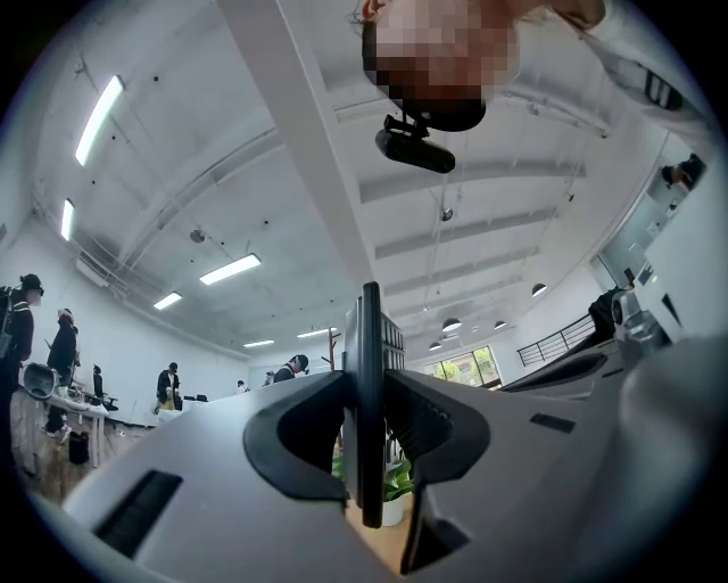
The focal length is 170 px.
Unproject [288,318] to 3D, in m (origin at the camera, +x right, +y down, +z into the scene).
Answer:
(-2.474, 0.974, 5.430)

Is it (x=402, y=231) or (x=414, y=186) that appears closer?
(x=414, y=186)

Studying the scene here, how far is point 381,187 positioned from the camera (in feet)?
7.819

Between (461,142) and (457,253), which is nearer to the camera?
(461,142)

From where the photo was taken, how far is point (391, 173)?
7.504 ft

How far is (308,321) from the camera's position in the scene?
5861 millimetres

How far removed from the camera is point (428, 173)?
2331 millimetres

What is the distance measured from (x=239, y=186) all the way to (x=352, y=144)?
166.9 cm

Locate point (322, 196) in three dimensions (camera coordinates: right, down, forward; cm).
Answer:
(-23.7, -54.9, 93.3)

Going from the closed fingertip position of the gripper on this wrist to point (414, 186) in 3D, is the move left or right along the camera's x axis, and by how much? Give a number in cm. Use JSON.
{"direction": "right", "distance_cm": 77.8}

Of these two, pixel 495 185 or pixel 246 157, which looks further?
pixel 495 185

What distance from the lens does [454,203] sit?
281.5 centimetres

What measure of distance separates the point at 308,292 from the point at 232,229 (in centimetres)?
240.1

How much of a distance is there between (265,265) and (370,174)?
2.708m

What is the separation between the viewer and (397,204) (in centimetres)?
280.2

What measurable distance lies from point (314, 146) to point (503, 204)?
4.237m

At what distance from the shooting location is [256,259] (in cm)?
206.5

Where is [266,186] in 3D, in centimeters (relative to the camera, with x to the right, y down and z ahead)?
(-136.3, -146.7, 205.0)

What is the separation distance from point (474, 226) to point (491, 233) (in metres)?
0.659

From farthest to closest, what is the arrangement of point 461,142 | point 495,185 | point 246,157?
point 495,185, point 461,142, point 246,157

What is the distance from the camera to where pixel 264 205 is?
229.2 cm

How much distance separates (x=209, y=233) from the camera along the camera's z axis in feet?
7.835

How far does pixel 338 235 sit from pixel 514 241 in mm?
5446

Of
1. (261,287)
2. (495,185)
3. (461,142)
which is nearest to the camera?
(461,142)

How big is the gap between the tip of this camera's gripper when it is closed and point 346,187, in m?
1.092

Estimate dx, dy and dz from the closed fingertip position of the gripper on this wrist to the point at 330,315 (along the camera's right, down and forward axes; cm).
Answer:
(-110.4, 86.4, 564.6)

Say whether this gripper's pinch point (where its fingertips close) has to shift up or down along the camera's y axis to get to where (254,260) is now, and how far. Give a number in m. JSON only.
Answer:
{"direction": "up", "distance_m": 0.440}
